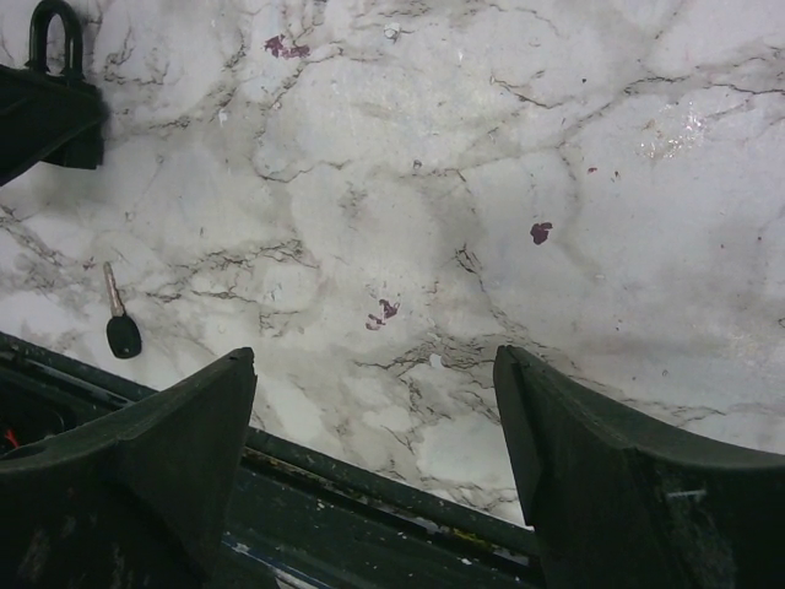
**Question:** how far sideways is the padlock at (80,152) from the tool tip
Use centimetres. Return JSON. Count right as positive.
**Answer:** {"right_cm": -18.0}

**Question:** Tell me the along-axis distance from the gripper's tips to the padlock at (80,152). Use centimetres. Return JSON.
**Answer:** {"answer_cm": 16.7}

